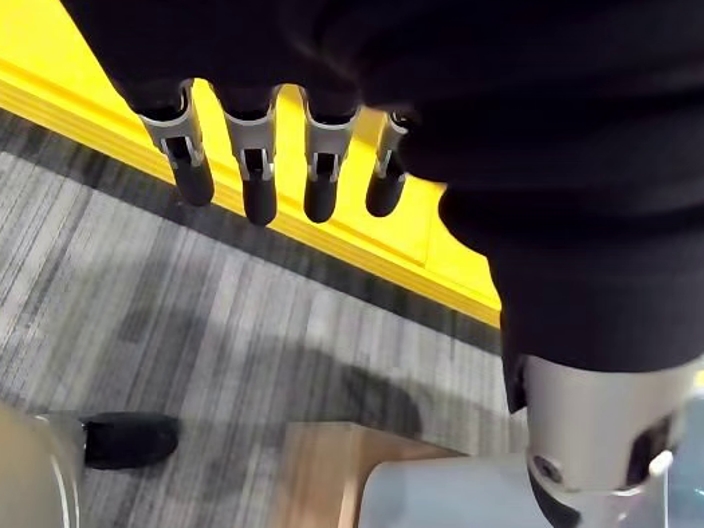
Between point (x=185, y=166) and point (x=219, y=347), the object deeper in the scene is point (x=219, y=347).
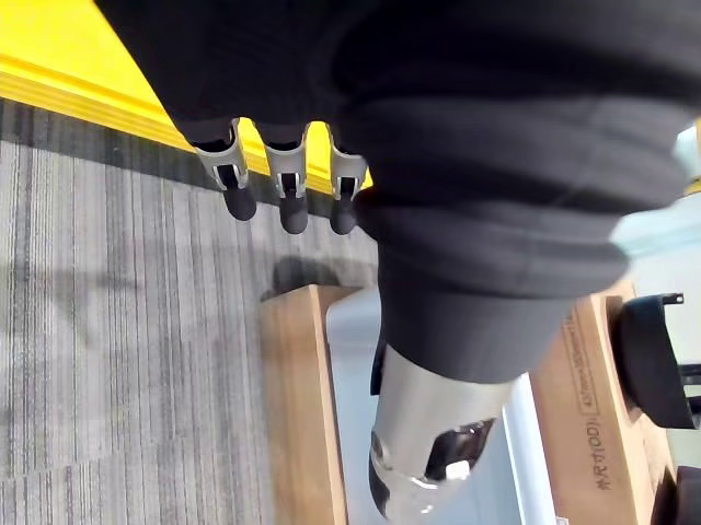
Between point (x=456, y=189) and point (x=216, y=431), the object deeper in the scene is point (x=216, y=431).
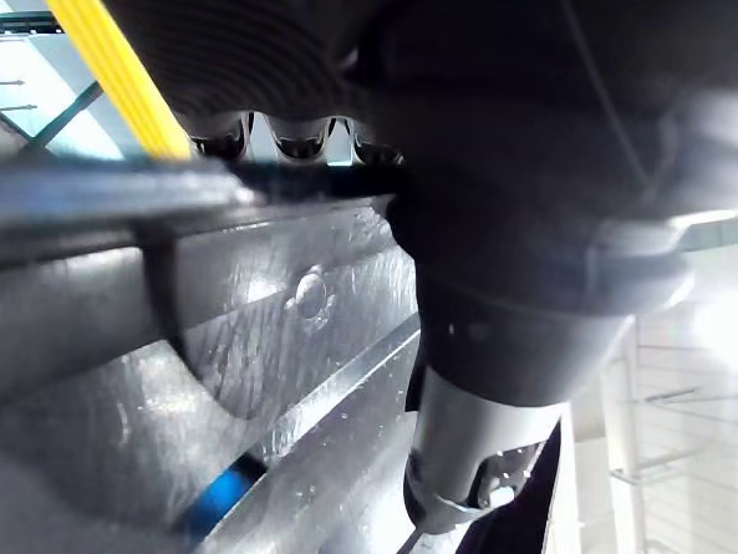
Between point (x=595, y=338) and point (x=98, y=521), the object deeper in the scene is point (x=98, y=521).
